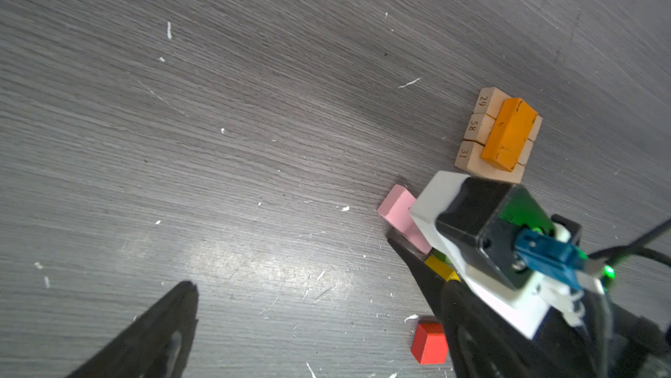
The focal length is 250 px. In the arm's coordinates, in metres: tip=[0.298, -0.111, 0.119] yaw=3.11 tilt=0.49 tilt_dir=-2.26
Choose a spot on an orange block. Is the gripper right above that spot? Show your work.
Orange block: pixel (518, 116)
Going straight down, the gripper lands at: (269, 210)
Offset right in the picture ≈ 0.217 m
Offset up in the picture ≈ 0.068 m
Picture right, in the arm's axes = (cos(yaw), sin(yaw)) = (cos(3.11), sin(3.11)) = (-1.000, 0.032)
Picture up, in the arm's axes = (-sin(yaw), cos(yaw)) = (-0.032, -1.000)
Move = offset right * picture right + offset up * picture up = 0.217 * (-1.000, 0.032) + 0.068 * (-0.032, -1.000) = (-0.219, -0.061) m
Target = tip + move = (0.298, -0.111) + (-0.219, -0.061) = (0.079, -0.172) m
Distance to move = sqrt((-0.219)^2 + (-0.061)^2) = 0.227 m
Lined up (within 0.02 m)? 0.227 >= 0.02, so no
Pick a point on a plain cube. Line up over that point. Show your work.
Plain cube: pixel (429, 348)
Going straight down, the gripper lands at: (269, 210)
Offset right in the picture ≈ 0.149 m
Offset up in the picture ≈ -0.139 m
Picture right, in the arm's axes = (cos(yaw), sin(yaw)) = (cos(3.11), sin(3.11)) = (-1.000, 0.032)
Picture up, in the arm's axes = (-sin(yaw), cos(yaw)) = (-0.032, -1.000)
Move = offset right * picture right + offset up * picture up = 0.149 * (-1.000, 0.032) + (-0.139) * (-0.032, -1.000) = (-0.145, 0.144) m
Target = tip + move = (0.298, -0.111) + (-0.145, 0.144) = (0.153, 0.033) m
Distance to move = sqrt((-0.145)^2 + 0.144^2) = 0.204 m
Lined up before moving (within 0.02 m)? 0.204 >= 0.02, so no
